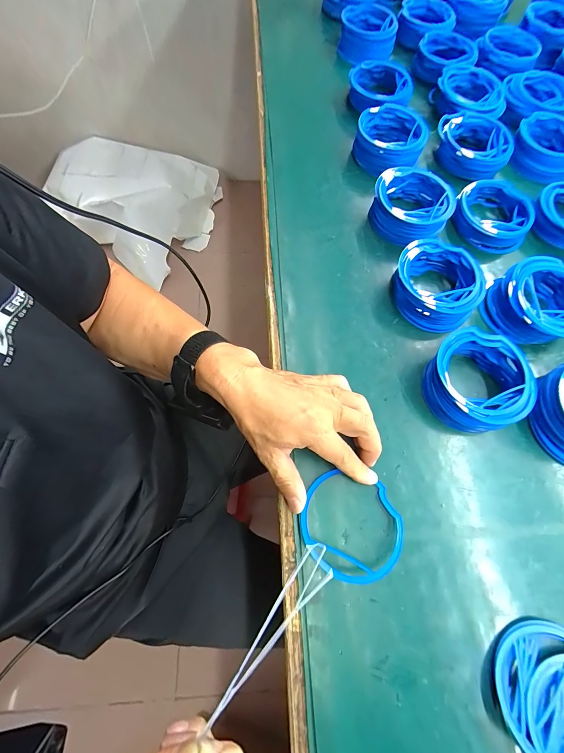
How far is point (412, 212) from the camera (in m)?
0.388
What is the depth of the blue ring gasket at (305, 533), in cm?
28.0
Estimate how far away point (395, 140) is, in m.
0.428
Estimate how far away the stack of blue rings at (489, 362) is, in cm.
32.7
